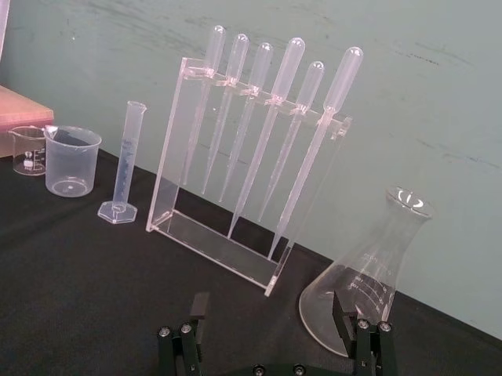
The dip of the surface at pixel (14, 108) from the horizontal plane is 0°.
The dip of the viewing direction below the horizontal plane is 26°.
